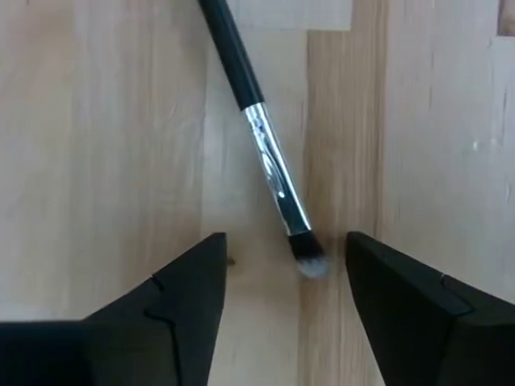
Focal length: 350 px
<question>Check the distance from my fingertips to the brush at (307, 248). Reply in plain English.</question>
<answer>The gap from the gripper tips to the brush at (307, 248) is around 0.006 metres.</answer>
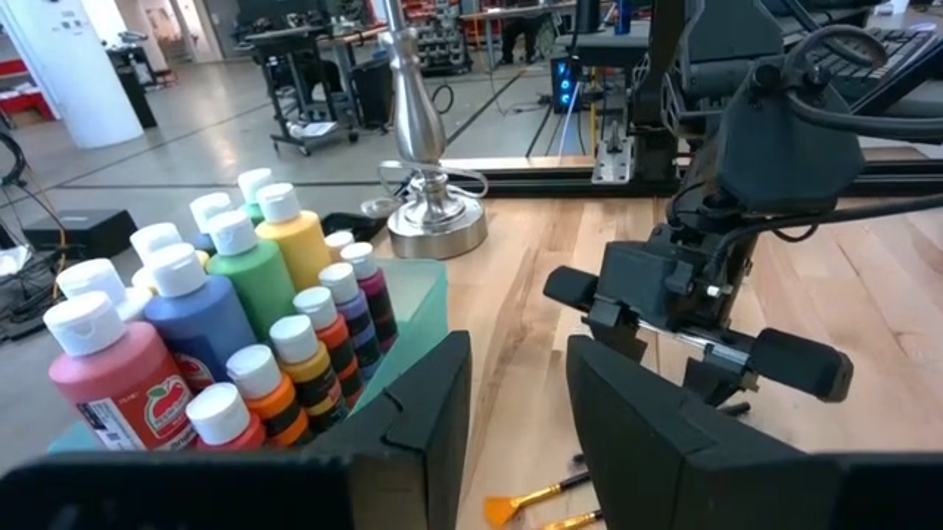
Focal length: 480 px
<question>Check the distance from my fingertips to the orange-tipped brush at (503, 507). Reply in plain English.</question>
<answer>The gap from the gripper tips to the orange-tipped brush at (503, 507) is around 0.223 metres.</answer>
